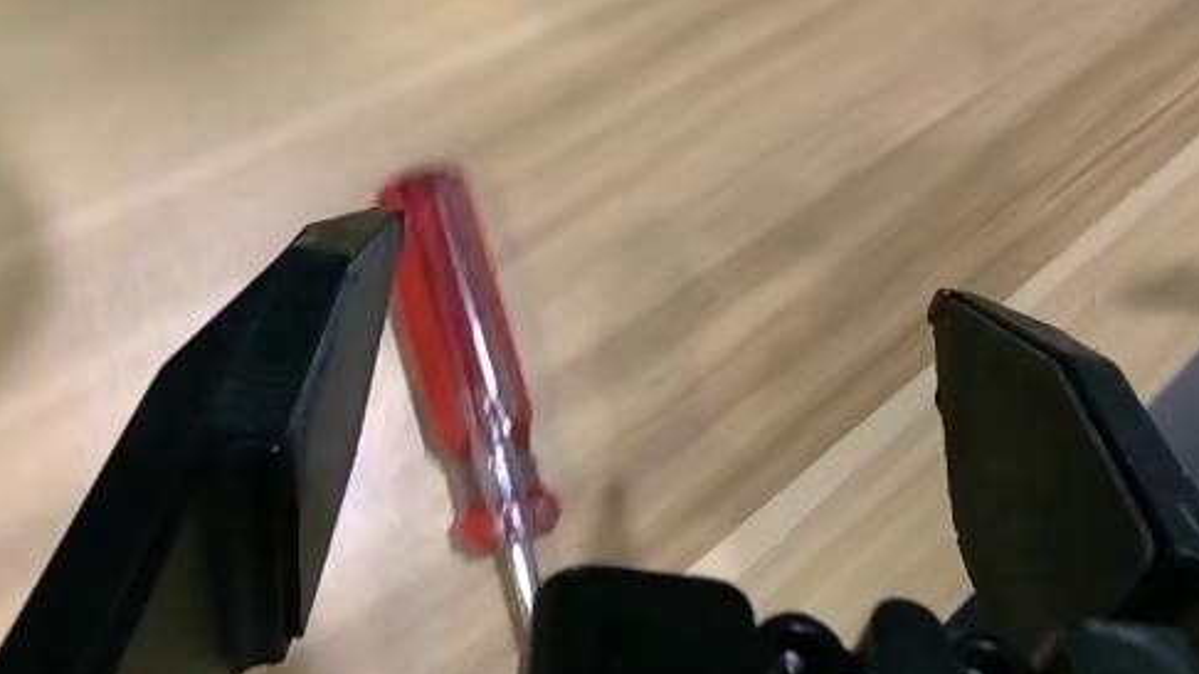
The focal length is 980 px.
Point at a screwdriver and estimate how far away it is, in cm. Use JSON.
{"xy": [450, 317], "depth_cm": 22.8}
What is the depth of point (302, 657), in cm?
20.0
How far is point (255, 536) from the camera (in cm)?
8.1
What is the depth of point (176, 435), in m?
0.08
